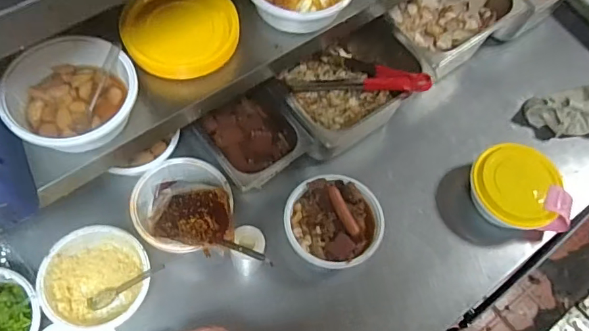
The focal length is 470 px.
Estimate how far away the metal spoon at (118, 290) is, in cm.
77.1
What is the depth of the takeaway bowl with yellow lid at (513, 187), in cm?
87.6
